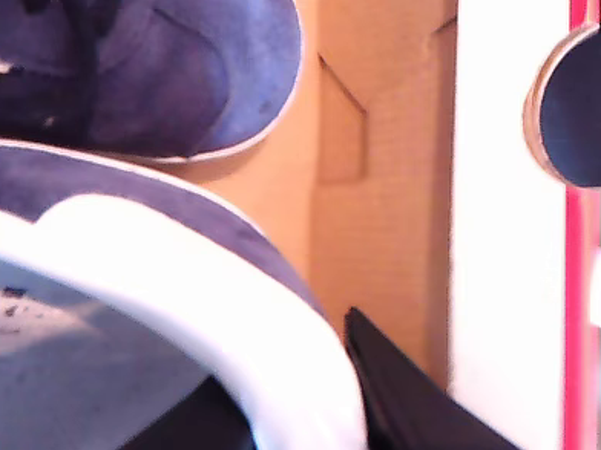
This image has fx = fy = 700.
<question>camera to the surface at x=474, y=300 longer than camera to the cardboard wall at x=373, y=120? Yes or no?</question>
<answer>No</answer>
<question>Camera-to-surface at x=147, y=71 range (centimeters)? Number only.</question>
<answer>17.0</answer>
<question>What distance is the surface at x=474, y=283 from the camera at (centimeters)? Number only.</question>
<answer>19.7</answer>
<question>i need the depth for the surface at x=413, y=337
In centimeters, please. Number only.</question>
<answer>21.7</answer>
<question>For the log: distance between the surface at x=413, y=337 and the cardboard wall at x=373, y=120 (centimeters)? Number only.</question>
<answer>7.4</answer>
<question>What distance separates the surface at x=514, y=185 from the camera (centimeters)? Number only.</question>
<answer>19.0</answer>
